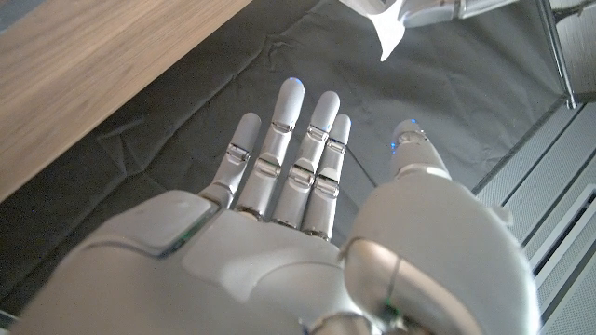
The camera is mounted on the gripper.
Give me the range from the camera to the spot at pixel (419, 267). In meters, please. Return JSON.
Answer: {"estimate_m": 0.042}
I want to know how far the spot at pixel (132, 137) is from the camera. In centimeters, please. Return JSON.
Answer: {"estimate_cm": 42.2}
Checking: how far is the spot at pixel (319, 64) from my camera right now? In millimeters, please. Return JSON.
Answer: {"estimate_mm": 516}
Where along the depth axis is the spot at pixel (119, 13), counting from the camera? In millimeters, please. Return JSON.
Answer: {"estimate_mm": 230}
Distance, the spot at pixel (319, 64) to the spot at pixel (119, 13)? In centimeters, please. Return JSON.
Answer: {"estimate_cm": 38.8}
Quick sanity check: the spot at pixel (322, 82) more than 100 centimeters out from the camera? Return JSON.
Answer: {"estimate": false}
